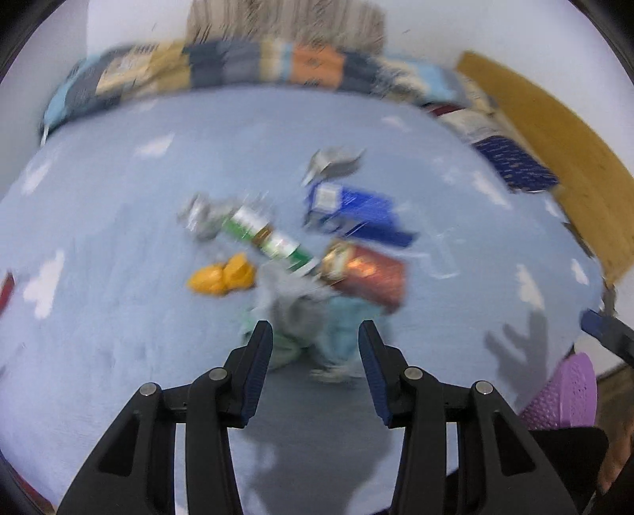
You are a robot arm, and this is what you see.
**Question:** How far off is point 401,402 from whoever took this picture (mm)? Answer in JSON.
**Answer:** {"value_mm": 63}

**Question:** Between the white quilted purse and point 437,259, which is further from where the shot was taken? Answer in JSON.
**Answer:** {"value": null}

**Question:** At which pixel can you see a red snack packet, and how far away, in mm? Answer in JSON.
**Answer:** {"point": [369, 273], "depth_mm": 228}

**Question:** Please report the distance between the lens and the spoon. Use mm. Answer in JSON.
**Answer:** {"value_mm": null}

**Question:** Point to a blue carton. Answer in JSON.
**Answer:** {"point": [353, 210]}

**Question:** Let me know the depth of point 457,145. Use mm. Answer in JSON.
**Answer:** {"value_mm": 599}

